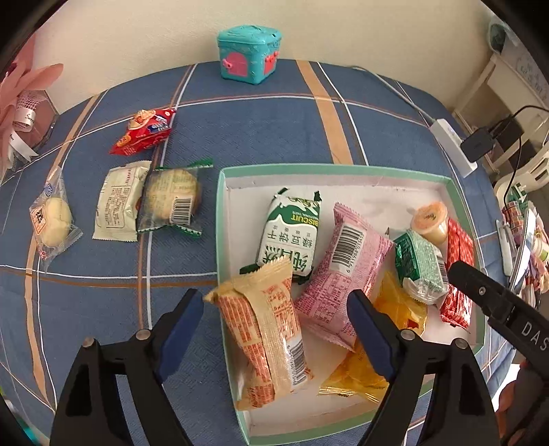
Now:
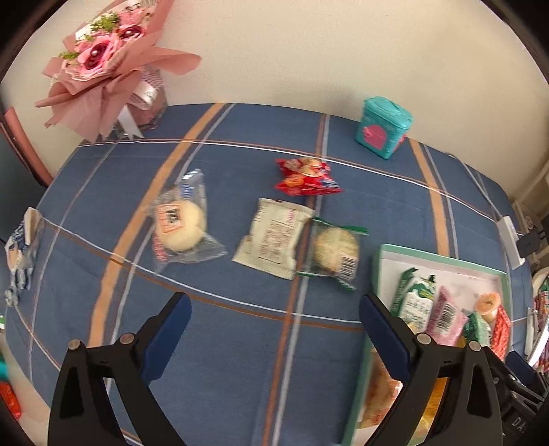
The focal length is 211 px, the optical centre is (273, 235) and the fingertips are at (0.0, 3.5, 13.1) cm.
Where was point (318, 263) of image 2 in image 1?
[152, 214]
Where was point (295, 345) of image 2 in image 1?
[151, 313]
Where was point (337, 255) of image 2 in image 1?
[171, 199]
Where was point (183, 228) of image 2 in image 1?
[46, 223]
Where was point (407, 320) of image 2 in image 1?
[272, 259]
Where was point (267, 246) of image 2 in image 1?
[109, 214]
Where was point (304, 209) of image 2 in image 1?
[142, 163]
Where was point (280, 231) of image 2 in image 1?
[119, 194]
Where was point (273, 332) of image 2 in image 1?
[130, 301]
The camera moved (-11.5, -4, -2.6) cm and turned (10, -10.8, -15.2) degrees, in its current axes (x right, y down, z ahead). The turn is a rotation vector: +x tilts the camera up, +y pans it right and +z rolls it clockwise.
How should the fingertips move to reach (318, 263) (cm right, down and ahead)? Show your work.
Same point in image 1: (152, 214)
Lens distortion: too large to triangulate
Depth by eye ≈ 21.4 cm
Right of the camera = (x - centre x) * depth / focal length = (318 - 273) * 21.4 / 211 = 4.6 cm
Down from the camera = (y - centre y) * depth / focal length = (263 - 235) * 21.4 / 211 = 2.8 cm
Offset = (right, down, depth) - fingertips = (4.6, 2.8, 21.4) - (0.0, 3.5, 13.1) = (4.6, -0.7, 8.3) cm
Between the fingers? no
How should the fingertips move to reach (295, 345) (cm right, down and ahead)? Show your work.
Same point in image 1: (151, 313)
Lens distortion: too large to triangulate
Depth by eye ≈ 18.6 cm
Right of the camera ≈ 2.1 cm
Down from the camera ≈ 10.8 cm
Offset = (right, down, depth) - fingertips = (2.1, 10.8, 18.6) - (0.0, 3.5, 13.1) = (2.1, 7.3, 5.5) cm
Between the fingers? no
